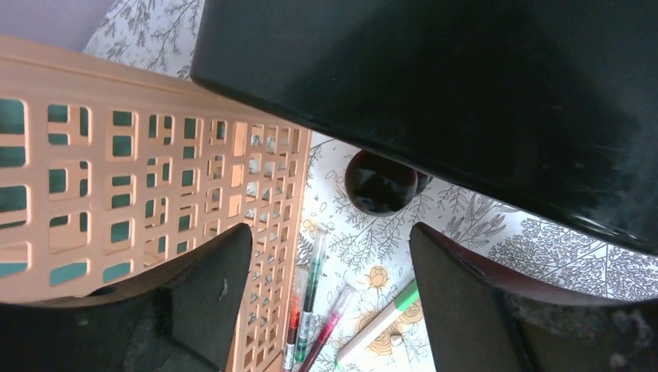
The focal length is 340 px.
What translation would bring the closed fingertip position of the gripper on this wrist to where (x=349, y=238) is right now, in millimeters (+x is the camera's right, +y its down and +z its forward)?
(17, 27, 166)

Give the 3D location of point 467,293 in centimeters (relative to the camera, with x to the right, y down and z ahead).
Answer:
(3.4, 2.6, 8.4)

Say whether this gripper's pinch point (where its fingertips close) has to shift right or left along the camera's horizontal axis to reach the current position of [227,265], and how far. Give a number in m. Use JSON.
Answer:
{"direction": "left", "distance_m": 0.034}

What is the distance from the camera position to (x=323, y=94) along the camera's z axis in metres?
0.11

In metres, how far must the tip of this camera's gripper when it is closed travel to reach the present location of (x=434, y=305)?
0.06

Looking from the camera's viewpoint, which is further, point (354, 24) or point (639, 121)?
point (354, 24)

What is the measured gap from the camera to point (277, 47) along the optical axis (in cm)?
11.8

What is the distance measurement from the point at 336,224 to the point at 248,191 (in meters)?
0.10

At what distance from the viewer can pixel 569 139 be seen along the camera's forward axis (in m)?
0.09

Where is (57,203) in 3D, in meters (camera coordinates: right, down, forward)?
(-0.101, 0.005, 0.122)

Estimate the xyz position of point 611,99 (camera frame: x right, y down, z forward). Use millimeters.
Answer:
(71, -23, 85)

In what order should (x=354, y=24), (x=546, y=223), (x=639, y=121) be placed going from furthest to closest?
(x=546, y=223), (x=354, y=24), (x=639, y=121)

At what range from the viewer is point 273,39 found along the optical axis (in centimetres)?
11.8

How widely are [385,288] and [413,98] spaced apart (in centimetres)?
23.9

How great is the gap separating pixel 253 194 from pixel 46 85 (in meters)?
0.15

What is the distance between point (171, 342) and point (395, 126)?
0.08 metres

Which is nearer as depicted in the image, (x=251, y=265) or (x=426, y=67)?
(x=426, y=67)

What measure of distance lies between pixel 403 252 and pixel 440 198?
0.189 feet

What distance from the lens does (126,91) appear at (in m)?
0.14

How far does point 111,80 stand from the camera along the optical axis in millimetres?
130

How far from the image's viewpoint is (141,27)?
378mm

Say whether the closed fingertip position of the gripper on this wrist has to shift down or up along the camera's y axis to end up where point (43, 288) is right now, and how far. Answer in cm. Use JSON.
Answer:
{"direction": "down", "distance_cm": 1.9}

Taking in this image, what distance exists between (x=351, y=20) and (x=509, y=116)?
57 millimetres

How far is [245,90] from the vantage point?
0.13 metres

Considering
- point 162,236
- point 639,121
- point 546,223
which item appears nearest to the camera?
point 639,121

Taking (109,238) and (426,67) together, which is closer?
(426,67)

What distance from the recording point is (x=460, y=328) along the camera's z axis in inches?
3.52
